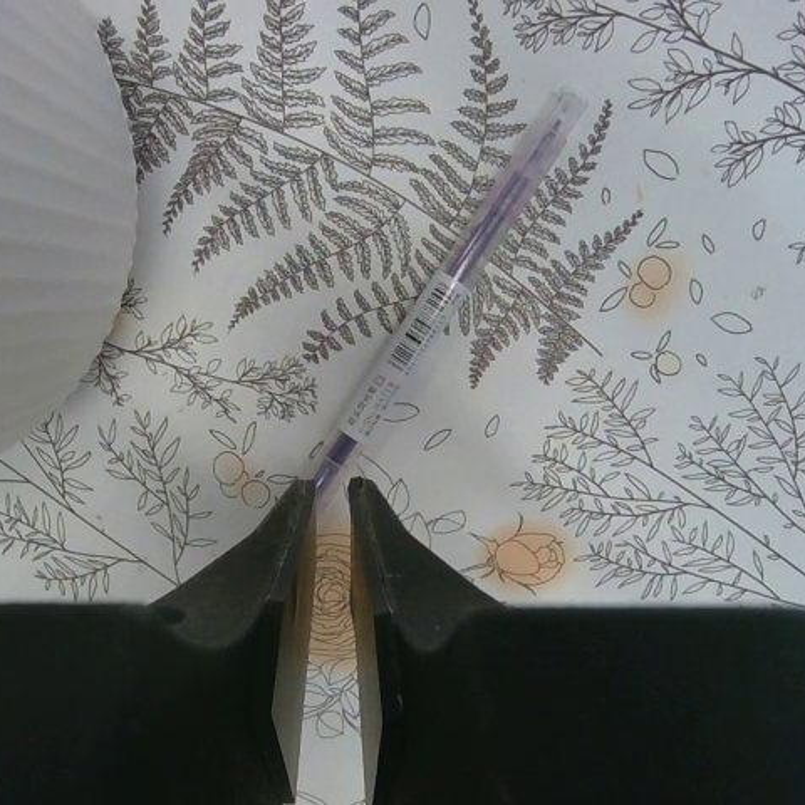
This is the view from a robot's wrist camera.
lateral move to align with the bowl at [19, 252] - Left: 0.048 m.
